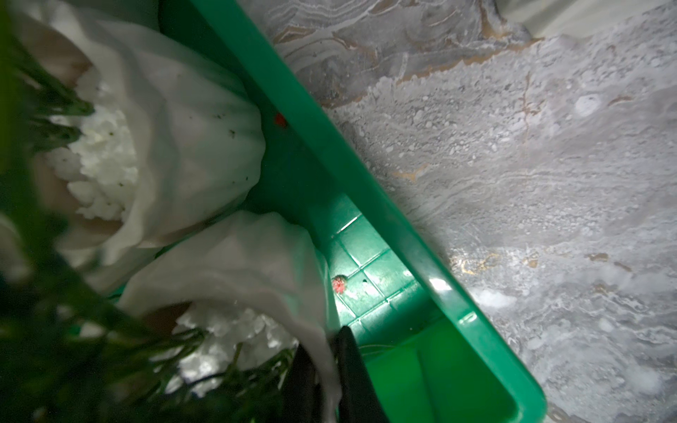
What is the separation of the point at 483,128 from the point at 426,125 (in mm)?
30

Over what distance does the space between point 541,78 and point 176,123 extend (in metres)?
0.170

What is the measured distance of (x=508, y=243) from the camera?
0.472 ft

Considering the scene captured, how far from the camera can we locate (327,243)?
0.159 metres

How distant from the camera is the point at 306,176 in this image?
0.490 feet

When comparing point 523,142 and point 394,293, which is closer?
point 523,142

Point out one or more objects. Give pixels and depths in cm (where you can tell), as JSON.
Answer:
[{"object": "storage box", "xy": [365, 184], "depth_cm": 8.5}, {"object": "potted gypsophila", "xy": [238, 263]}]

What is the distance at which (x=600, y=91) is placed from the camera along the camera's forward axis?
11.9 cm

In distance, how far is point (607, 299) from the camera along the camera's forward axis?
5.68 inches

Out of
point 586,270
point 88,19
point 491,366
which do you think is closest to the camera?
point 88,19

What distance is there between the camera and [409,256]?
0.294ft

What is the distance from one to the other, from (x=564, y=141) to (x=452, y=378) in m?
0.136

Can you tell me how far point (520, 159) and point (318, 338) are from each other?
0.139 m

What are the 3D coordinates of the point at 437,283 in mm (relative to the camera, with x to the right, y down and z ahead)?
(41, 27, 90)

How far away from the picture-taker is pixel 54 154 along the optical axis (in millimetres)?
91

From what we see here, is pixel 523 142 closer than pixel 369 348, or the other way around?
pixel 523 142

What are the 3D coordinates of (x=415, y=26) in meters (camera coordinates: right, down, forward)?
(0.045, -0.088, 0.123)

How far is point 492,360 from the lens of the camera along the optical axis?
95mm
